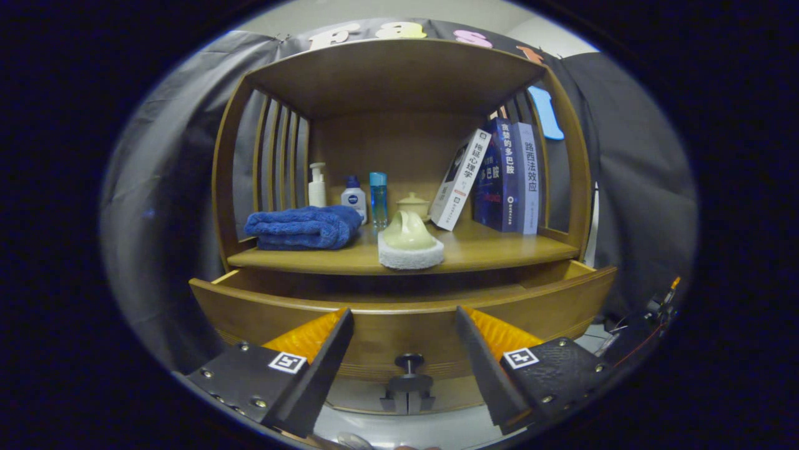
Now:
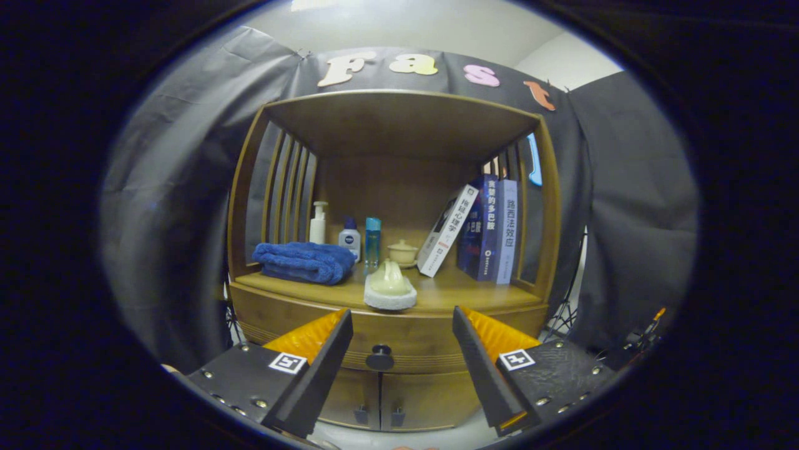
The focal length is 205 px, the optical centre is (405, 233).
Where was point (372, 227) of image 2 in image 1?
[377, 182]
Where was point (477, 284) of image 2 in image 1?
[502, 235]
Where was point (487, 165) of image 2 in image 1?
[494, 114]
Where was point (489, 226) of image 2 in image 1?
[509, 170]
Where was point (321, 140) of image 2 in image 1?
[311, 102]
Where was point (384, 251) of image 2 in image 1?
[393, 208]
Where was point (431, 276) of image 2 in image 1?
[449, 230]
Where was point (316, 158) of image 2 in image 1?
[308, 121]
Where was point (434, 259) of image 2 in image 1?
[452, 209]
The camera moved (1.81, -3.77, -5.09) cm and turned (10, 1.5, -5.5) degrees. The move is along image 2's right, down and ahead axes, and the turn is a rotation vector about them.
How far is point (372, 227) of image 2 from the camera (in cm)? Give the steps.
In image 1: (377, 182)
Lens distortion: too large to triangulate
Depth ≈ 52.2 cm
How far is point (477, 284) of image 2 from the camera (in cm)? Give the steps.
In image 1: (502, 235)
Lens distortion: too large to triangulate
Depth ≈ 40.0 cm
